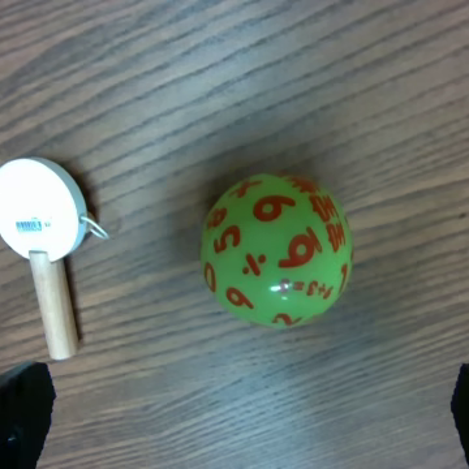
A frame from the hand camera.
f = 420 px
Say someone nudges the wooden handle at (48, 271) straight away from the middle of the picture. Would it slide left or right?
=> left
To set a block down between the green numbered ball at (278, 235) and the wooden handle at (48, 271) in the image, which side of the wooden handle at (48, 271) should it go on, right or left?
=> right
